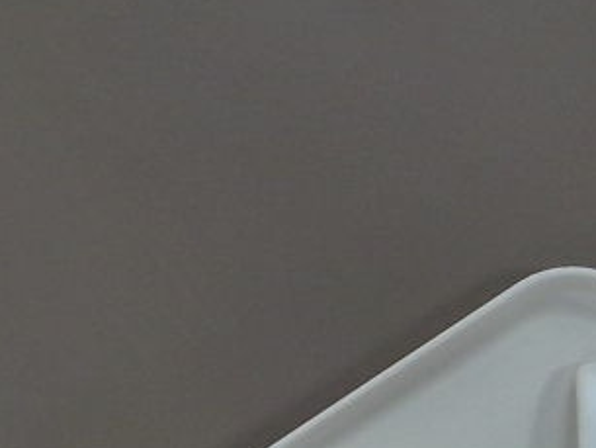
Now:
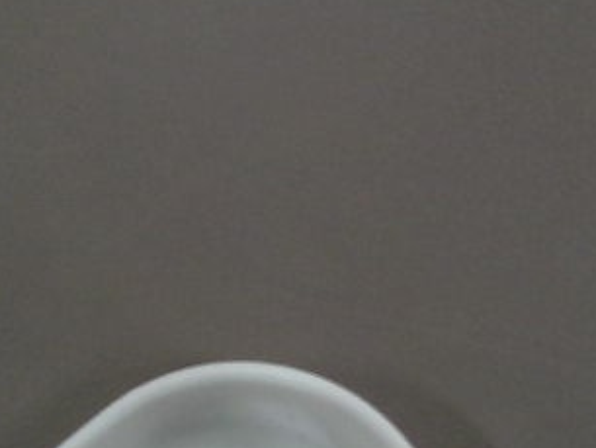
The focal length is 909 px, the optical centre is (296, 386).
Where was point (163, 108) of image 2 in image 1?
[532, 144]
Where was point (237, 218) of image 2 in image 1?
[567, 200]
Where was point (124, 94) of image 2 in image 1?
[513, 136]
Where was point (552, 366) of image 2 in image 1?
out of view
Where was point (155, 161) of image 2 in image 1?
[527, 170]
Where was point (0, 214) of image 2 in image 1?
[448, 191]
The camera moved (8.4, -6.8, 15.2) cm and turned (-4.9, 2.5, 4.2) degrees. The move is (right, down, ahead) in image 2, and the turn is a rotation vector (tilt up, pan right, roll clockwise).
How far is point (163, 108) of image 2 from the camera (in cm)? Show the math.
Same point in image 1: (532, 144)
Lens distortion: small
Corrected for the turn = (532, 144) rotated by (4.9, -2.5, -4.2) degrees = (475, 46)
Parallax in x = 475 - 163 = 312 px
Pixels from centre = 475 - 296 = 179 px
Depth = (focal length * move right - pixels from centre * move ahead) / parallax = (909 * 8.4 - 179 * 15.2) / 312 = (7635.6 - 2720.8) / 312 = 4914.8 / 312 = 15.8 cm
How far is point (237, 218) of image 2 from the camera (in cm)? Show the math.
Same point in image 1: (567, 200)
Lens distortion: small
Corrected for the turn = (567, 200) rotated by (4.9, -2.5, -4.2) degrees = (513, 102)
Parallax in x = 513 - 237 = 276 px
Pixels from centre = 513 - 296 = 217 px
Depth = (focal length * move right - pixels from centre * move ahead) / parallax = (909 * 8.4 - 217 * 15.2) / 276 = (7635.6 - 3298.4) / 276 = 4337.2 / 276 = 15.7 cm
